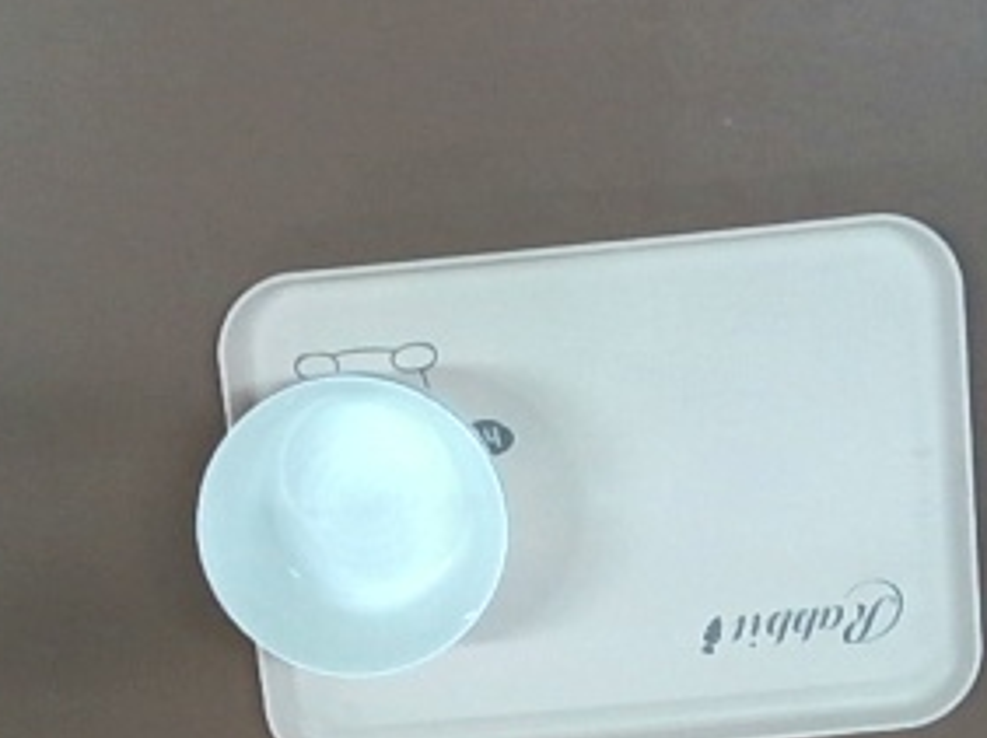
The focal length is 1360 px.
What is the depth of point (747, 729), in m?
0.584
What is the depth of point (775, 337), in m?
0.561
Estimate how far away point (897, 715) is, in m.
0.582
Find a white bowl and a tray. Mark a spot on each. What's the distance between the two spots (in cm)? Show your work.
White bowl: at (355, 501), depth ~ 56.1 cm
Tray: at (726, 414), depth ~ 56.6 cm
Offset across the image ~ 15.8 cm
Depth offset = 56.6 - 56.1 = 0.5 cm
Straight-line distance = sqrt(offset across the image**2 + depth offset**2) = sqrt(15.8**2 + 0.5**2) = 15.8 cm
